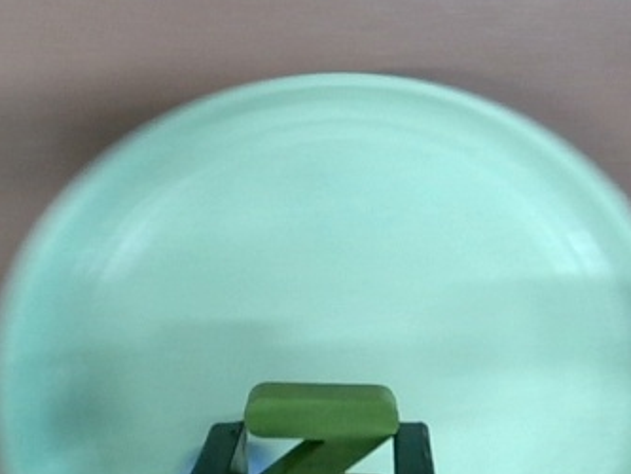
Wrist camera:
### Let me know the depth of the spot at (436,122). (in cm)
Around 20.2 cm

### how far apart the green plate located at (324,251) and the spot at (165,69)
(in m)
Around 0.071 m

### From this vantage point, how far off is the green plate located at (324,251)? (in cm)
Around 22.3 cm

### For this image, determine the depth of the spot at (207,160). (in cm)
Around 21.3 cm

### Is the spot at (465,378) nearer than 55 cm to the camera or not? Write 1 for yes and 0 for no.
1

